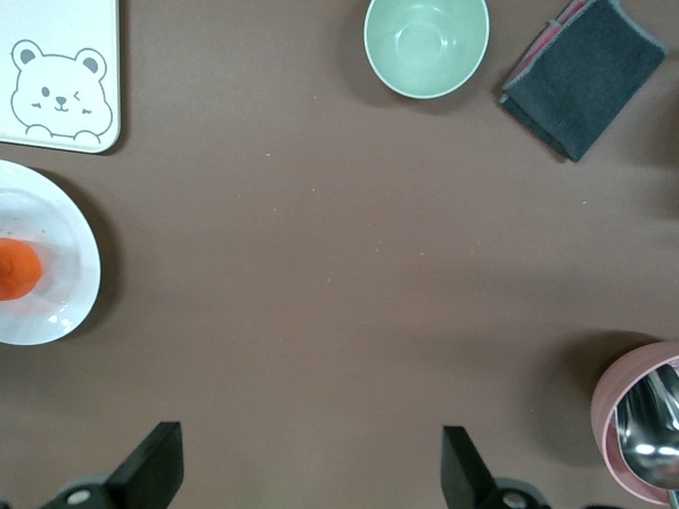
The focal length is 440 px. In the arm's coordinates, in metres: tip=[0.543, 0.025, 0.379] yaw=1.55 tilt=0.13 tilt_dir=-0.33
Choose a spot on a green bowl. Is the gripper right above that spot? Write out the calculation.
Green bowl: pixel (424, 44)
Spot straight below the gripper: (344, 249)
Error right in the picture ≈ 0.086 m
Error up in the picture ≈ 0.223 m
Picture right, in the arm's axes = (cos(yaw), sin(yaw)) = (cos(1.55), sin(1.55)) = (0.021, 1.000)
Picture up, in the arm's axes = (-sin(yaw), cos(yaw)) = (-1.000, 0.021)
Move = error right × picture right + error up × picture up = 0.086 × (0.021, 1.000) + 0.223 × (-1.000, 0.021) = (-0.221, 0.091) m
New position = tip + move = (0.543, 0.025) + (-0.221, 0.091) = (0.322, 0.116) m
Distance to move = √((-0.221)² + 0.091²) = 0.239 m
Lined up (within 0.02 m)? 0.239 ≥ 0.02, so no
